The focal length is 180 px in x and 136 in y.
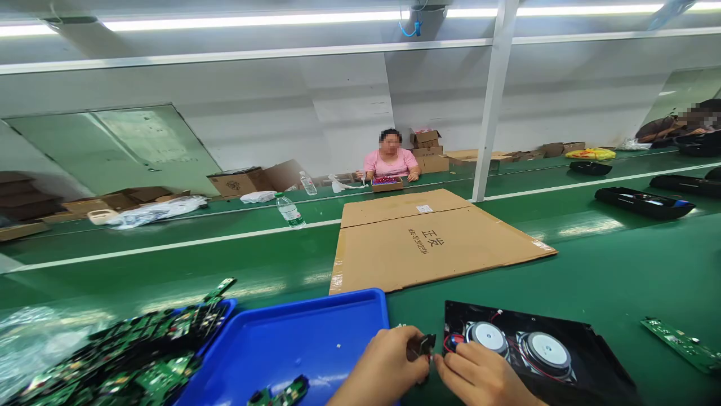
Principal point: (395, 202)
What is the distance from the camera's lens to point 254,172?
3018 mm

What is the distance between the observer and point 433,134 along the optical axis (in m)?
2.875

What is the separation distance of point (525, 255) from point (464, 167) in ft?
3.659

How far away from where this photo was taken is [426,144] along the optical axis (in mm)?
2958

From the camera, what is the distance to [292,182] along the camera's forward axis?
10.385 ft

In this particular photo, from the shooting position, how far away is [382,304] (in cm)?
38.5

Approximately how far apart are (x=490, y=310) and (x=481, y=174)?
693mm

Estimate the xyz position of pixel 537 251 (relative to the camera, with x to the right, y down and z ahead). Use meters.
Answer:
(0.403, 0.184, 0.504)

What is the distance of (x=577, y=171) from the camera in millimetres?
1277

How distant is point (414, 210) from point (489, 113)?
0.587 metres

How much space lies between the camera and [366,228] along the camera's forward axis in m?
0.730

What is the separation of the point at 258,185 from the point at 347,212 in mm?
3283

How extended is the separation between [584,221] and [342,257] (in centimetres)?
91.8

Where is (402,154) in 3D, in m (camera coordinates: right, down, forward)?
(0.057, -0.573, 1.591)

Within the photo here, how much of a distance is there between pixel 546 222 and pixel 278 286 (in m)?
0.981

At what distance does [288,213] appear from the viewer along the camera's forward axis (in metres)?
1.311

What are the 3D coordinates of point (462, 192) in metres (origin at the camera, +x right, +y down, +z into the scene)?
(0.386, -0.078, 1.021)

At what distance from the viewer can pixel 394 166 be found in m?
1.569
